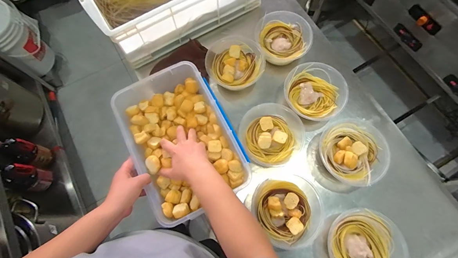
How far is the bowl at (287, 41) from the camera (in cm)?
74.3
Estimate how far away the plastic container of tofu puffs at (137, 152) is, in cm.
61.6
